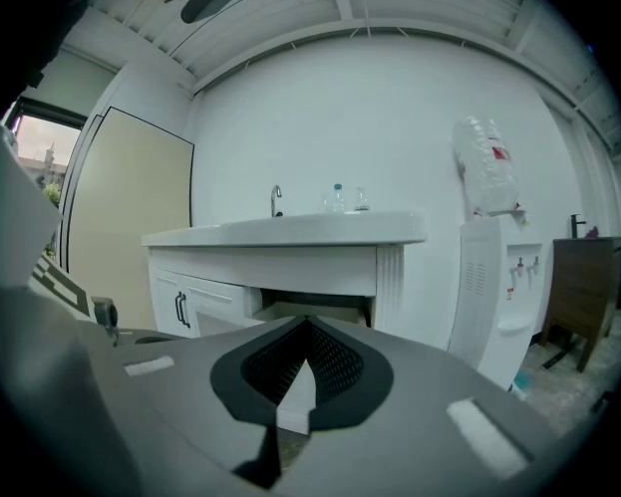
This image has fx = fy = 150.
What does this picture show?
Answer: It is a fisheye view over a grey gripper of a white-walled room with a white sink counter, a water dispenser and a brown cabinet.
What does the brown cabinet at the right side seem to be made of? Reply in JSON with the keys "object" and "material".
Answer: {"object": "brown cabinet", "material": "wood"}
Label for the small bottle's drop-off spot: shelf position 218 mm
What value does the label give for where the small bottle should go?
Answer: The label gives 218 mm.
What is the distance between the camera and the faucet near column 277, row 192?
Answer: 75.4 centimeters
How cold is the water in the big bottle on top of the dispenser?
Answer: I can't tell the water's temperature from a photo.
Where along the depth axis is the surface at column 408, row 283, counting from the camera?
Answer: 60.1 centimeters
Depth to the surface at column 437, row 309, please.
Answer: 56.0 centimeters
Determine whether the surface at column 394, row 236 is located at a distance greater than 10 centimeters from the camera.
Answer: yes
